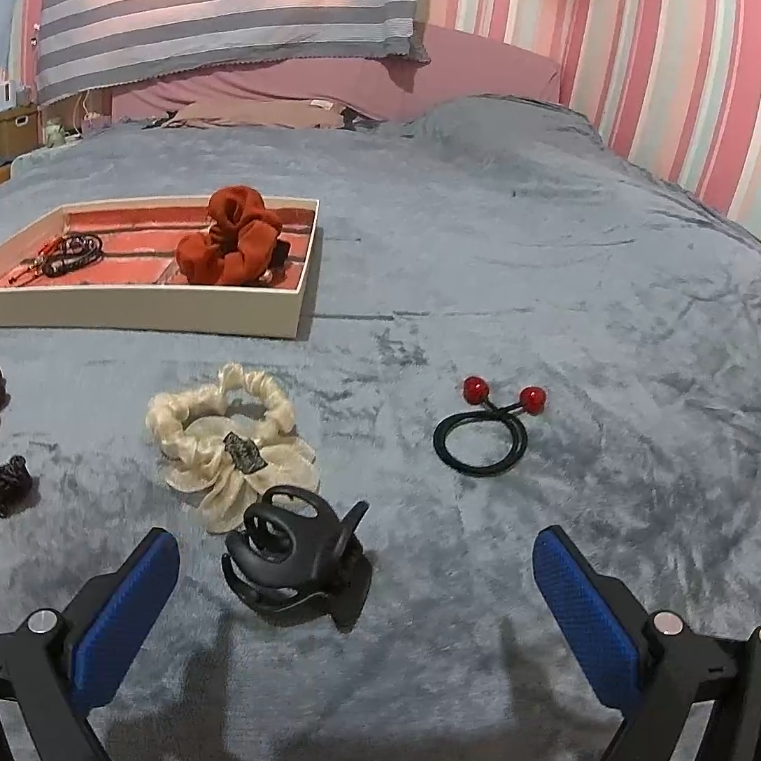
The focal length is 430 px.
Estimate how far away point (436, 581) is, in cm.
16.4
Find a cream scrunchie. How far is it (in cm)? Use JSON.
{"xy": [230, 442], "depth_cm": 19.4}
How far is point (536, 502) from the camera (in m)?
0.197
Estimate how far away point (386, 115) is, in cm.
149.4
